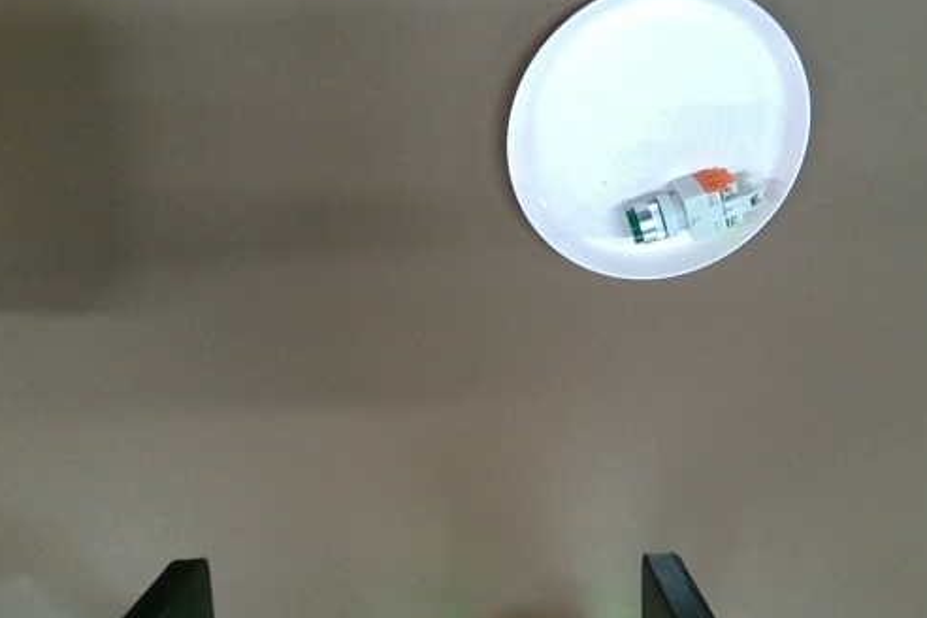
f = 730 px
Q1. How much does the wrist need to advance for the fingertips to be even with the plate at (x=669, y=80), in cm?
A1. About 29.7 cm

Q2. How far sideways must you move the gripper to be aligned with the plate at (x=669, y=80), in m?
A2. Right by 0.132 m

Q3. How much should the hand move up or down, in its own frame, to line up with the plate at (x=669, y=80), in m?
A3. Up by 0.162 m

